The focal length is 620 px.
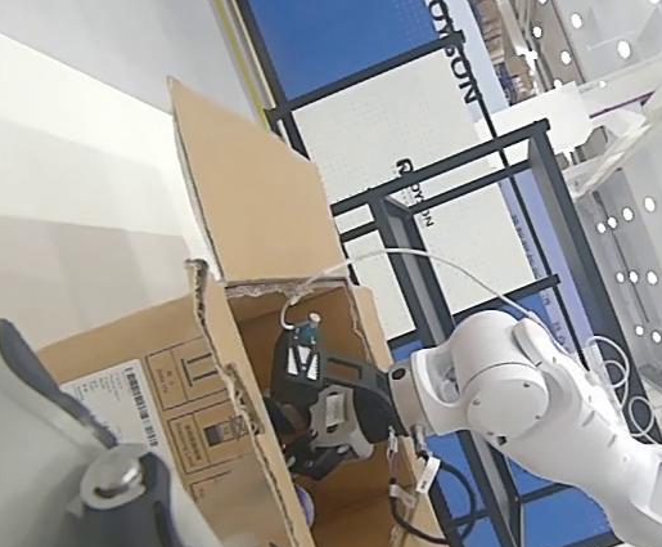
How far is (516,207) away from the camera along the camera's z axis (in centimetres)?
321.1

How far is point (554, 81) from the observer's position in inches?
221.40

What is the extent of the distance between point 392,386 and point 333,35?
10.832ft

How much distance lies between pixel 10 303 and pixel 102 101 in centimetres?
28.4

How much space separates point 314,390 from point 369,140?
10.112 ft

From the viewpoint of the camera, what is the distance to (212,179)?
0.388 meters

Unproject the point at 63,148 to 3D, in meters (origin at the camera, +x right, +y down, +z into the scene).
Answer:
(-0.222, -0.105, 0.580)

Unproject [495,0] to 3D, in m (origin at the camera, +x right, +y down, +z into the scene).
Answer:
(1.441, -2.449, 5.387)

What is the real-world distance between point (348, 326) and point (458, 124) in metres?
2.883

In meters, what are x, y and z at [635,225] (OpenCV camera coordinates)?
(3.142, -0.516, 5.970)

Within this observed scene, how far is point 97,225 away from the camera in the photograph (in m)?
0.583

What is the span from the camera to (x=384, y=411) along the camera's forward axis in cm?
54.0

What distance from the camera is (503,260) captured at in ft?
10.655

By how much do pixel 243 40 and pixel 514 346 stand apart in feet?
11.637

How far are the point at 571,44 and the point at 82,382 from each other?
6146mm

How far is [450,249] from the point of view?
3.339 m

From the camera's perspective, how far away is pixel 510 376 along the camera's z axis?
0.501m

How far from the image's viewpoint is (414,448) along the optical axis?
57.5 cm
